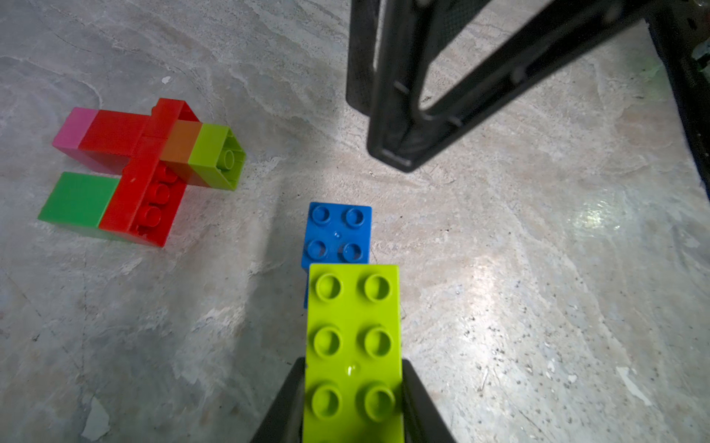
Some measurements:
the oblong lime lego brick at (354, 346) depth value: 8.2 cm.
the spot at (123, 375) observed depth: 15.1 cm.
nearer to lens (the spot at (510, 145) / the square blue brick at (338, 234)): The square blue brick at (338, 234).
3D dist the spot at (104, 194) to the oblong lime lego brick at (354, 346): 18.1 cm.
the spot at (63, 119) distance from viewpoint: 21.3 cm.
greater camera distance (the spot at (642, 141), the spot at (147, 315)): The spot at (642, 141).
